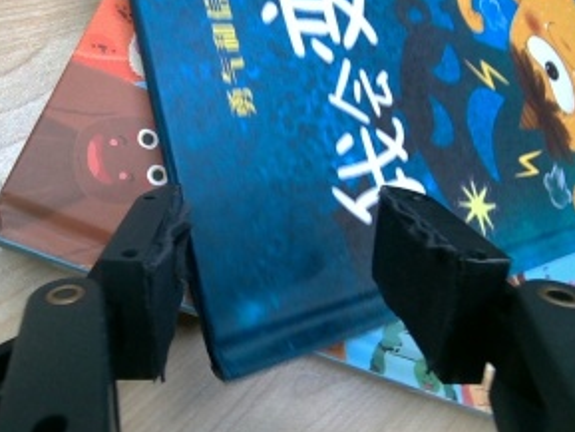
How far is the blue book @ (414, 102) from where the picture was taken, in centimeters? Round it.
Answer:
15
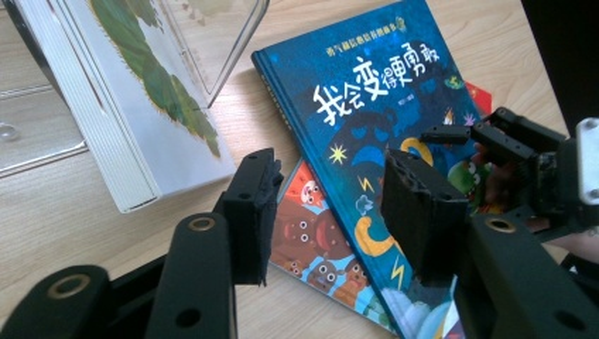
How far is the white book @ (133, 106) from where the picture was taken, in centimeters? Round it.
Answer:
11
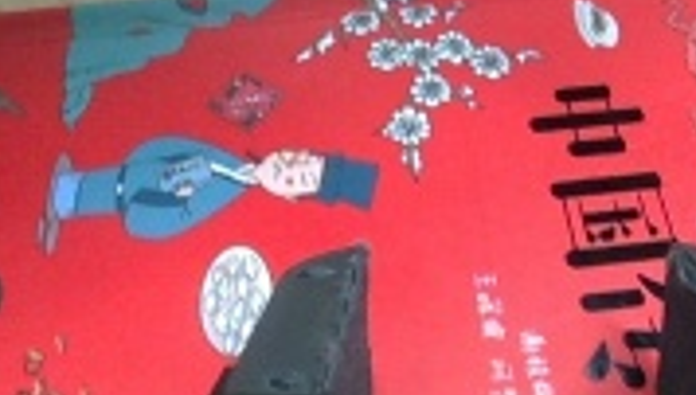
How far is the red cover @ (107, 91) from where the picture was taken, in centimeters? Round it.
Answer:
15
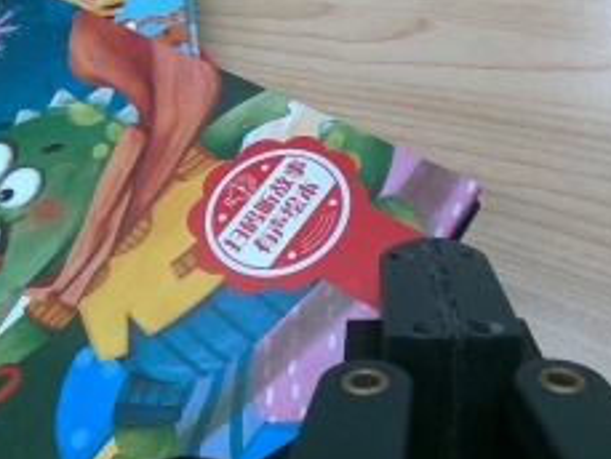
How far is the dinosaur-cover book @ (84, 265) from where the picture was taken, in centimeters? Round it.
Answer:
11
